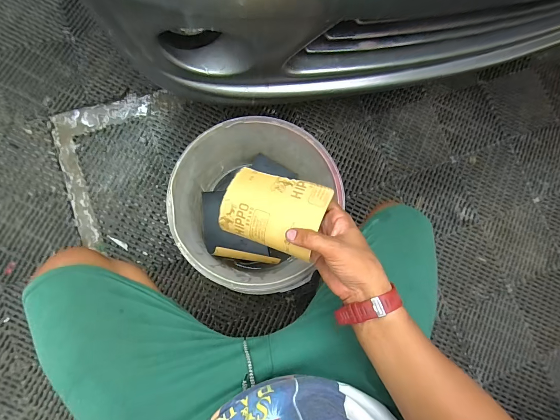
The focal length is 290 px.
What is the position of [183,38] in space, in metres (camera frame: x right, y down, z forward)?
(-0.143, -0.253, 0.434)

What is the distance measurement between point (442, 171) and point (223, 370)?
807mm

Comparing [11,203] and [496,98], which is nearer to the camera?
[11,203]

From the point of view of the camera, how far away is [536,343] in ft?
2.758

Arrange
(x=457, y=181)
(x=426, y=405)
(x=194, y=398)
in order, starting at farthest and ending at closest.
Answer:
(x=457, y=181)
(x=194, y=398)
(x=426, y=405)

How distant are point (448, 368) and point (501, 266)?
2.325 ft

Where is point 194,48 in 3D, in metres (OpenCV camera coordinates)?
(-0.131, -0.246, 0.449)

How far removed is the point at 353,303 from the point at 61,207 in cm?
79.0

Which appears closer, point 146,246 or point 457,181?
point 146,246

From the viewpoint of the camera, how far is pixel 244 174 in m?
0.432

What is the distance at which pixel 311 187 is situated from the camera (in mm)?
396

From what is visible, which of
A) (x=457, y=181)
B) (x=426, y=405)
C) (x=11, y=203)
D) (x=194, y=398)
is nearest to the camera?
(x=426, y=405)

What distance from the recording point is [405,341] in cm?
33.1

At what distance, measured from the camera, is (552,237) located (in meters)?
0.894

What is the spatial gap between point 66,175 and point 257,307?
0.613 meters

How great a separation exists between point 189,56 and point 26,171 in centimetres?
62.9

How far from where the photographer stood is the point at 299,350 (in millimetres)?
445

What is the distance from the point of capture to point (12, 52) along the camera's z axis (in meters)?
0.804

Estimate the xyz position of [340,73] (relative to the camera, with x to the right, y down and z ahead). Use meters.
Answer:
(0.108, -0.246, 0.529)

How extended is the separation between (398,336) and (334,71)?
434 millimetres

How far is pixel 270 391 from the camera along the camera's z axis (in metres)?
0.365

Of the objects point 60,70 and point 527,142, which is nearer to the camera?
point 60,70

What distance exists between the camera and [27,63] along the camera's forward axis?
80.3 centimetres
